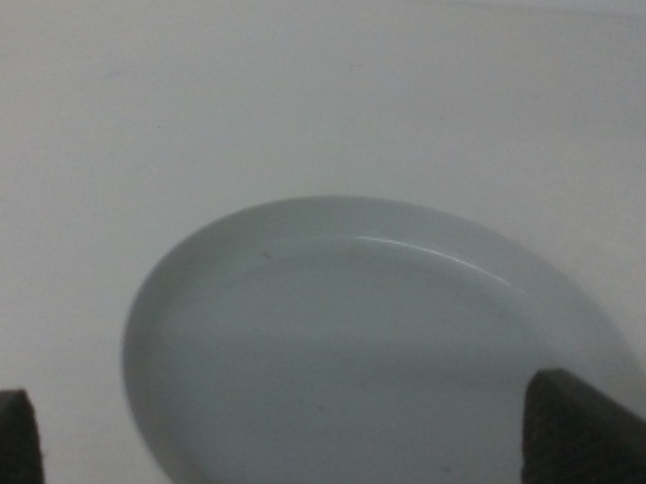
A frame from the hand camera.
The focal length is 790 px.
Guess how far the surface at (92, 421) is from the lens. (in cm) Number only.
26
what is distance of the surface at (553, 23) to the camera
(in cm) Number only.
60
Is the surface at (239, 23) further away from the camera than the surface at (516, 234)?
Yes.
How far is the surface at (639, 18) from where the picture was taken (cm)? Number only.
63
